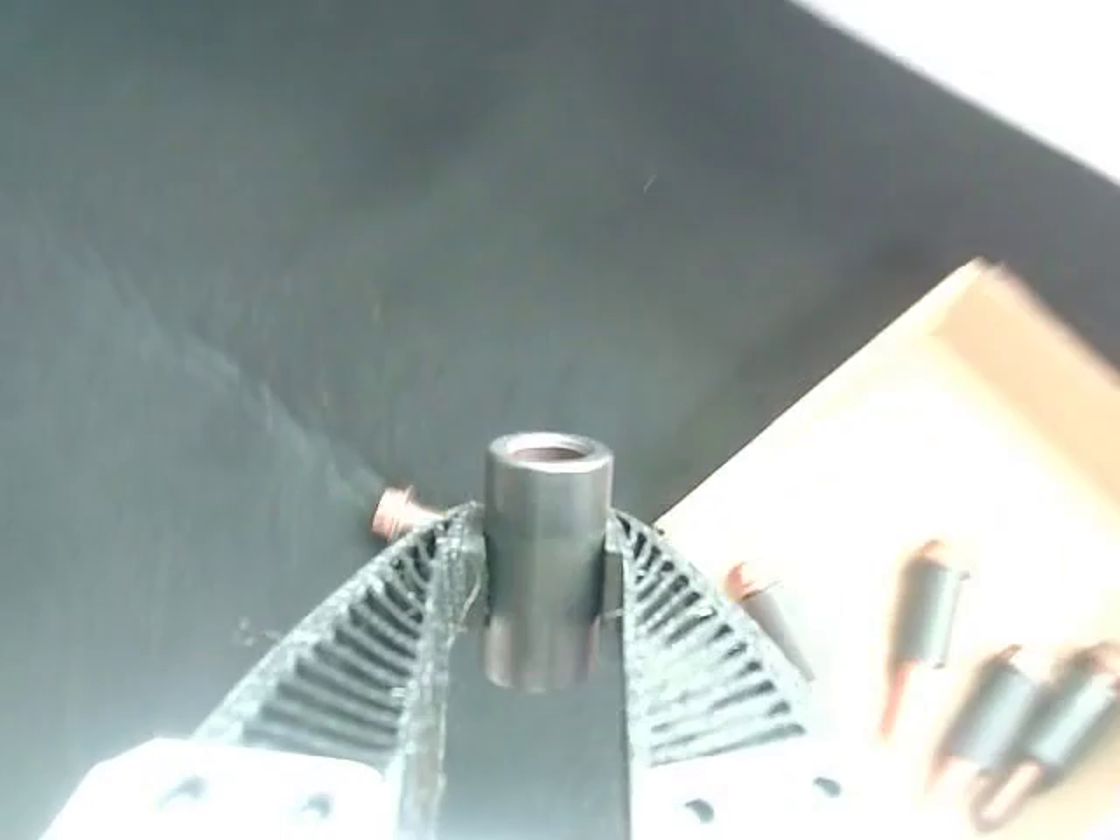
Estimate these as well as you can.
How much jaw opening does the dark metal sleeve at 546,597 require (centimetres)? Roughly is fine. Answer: Best guess: 2 cm.
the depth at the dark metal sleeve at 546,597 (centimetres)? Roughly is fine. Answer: Roughly 12 cm from the viewpoint.
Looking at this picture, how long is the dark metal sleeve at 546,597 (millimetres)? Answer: It's 41 mm long.
